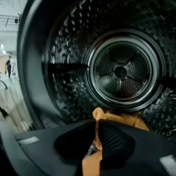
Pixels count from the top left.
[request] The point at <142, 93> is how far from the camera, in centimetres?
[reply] Its depth is about 35.0 cm.
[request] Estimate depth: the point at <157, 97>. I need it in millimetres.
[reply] Its depth is about 265 mm.
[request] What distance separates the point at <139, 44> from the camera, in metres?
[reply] Close to 0.294 m.
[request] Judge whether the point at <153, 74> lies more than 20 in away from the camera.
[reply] No
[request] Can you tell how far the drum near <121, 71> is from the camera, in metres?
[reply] Its depth is about 0.417 m.
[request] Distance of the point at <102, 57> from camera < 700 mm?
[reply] Yes
